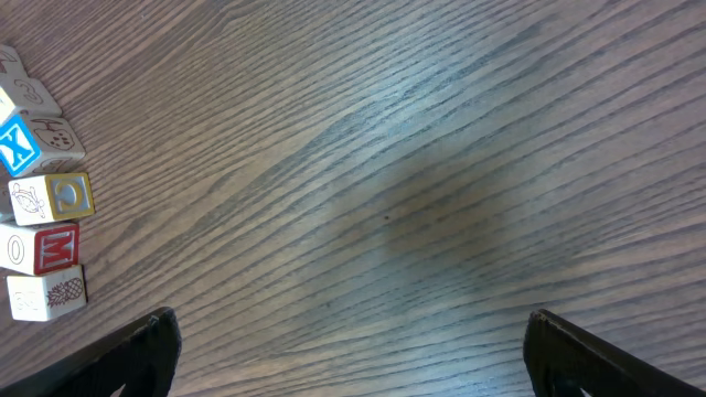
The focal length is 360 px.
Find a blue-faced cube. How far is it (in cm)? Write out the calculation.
Position in the image: (42, 150)
Endpoints: (42, 116), (42, 173)
Size in the image = 173 - 116 = 57 px
Real size ≈ 3.8 cm
Distance from the camera = focal length × real size / size in the image = 360 × 3.8 / 57 = 24.0 cm
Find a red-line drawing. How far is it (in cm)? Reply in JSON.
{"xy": [67, 291], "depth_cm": 24.7}
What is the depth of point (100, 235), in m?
0.25
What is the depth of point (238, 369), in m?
0.24
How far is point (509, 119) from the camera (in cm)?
18.7
